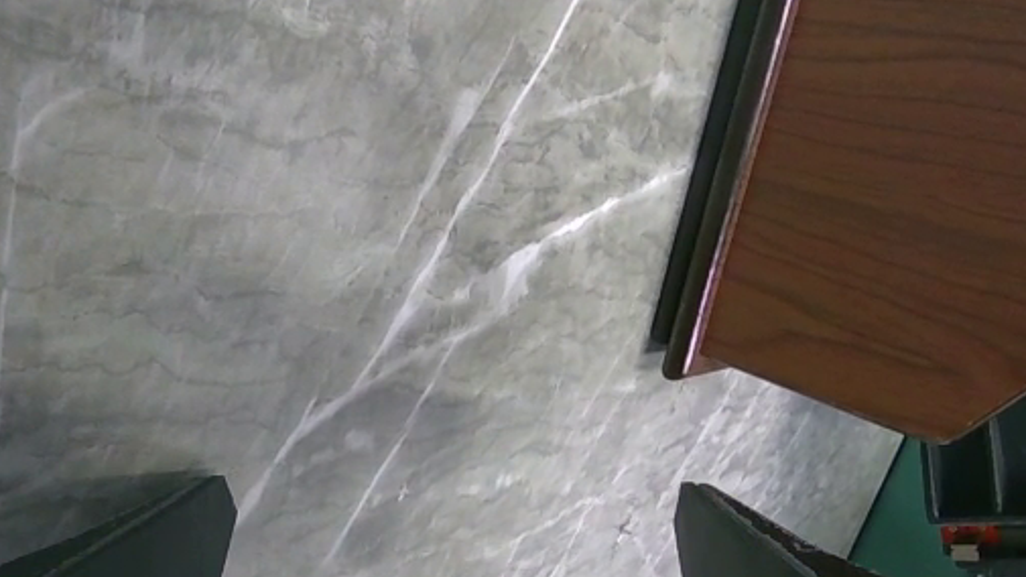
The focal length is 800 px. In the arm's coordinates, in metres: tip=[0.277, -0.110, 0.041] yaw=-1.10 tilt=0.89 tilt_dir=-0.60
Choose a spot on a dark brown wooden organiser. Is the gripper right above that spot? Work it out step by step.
Dark brown wooden organiser: pixel (903, 244)
Going straight down, the gripper lands at: (335, 431)
Error right in the image ≈ 0.124 m
Error up in the image ≈ 0.028 m
Image right, in the arm's axes = (cos(yaw), sin(yaw)) = (cos(-1.10), sin(-1.10)) = (0.454, -0.891)
Image up, in the arm's axes = (-sin(yaw), cos(yaw)) = (0.891, 0.454)
Move = error right × image right + error up × image up = 0.124 × (0.454, -0.891) + 0.028 × (0.891, 0.454) = (0.081, -0.098) m
New position = tip + move = (0.277, -0.110) + (0.081, -0.098) = (0.358, -0.208) m
Length of the move = √(0.081² + (-0.098)²) = 0.127 m
Lined up (within 0.02 m)? 0.127 ≥ 0.02, so no
